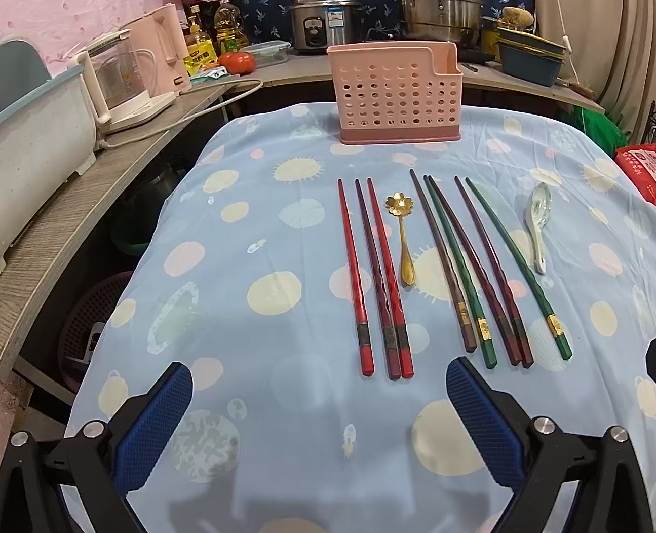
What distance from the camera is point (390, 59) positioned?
13.28 inches

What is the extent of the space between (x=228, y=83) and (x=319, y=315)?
64.0 cm

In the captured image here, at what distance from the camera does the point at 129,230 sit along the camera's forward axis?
0.620 m

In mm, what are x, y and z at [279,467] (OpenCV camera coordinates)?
(-28, 123, 160)

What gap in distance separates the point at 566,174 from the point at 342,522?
48.6 centimetres

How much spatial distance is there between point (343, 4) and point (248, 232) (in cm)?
92.0

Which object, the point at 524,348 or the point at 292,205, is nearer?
the point at 524,348

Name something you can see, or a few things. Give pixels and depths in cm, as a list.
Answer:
- pink caddy (395, 91): 37.4 cm
- counter (225, 327): 23.9 cm
- gold spoon (405, 240): 28.7 cm
- white ceramic spoon (539, 225): 28.0 cm

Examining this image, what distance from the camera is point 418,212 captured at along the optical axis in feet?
1.030

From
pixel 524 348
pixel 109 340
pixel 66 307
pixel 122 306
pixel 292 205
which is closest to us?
pixel 524 348

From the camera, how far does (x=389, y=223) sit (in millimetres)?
308

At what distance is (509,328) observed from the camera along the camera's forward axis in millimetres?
207

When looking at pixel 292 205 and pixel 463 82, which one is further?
pixel 463 82

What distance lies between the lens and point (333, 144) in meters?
0.443

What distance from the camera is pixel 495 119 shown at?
437mm

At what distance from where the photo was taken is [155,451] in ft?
0.236

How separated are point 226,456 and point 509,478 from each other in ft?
0.560

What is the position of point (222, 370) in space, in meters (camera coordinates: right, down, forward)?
(-0.077, 0.077, 0.211)
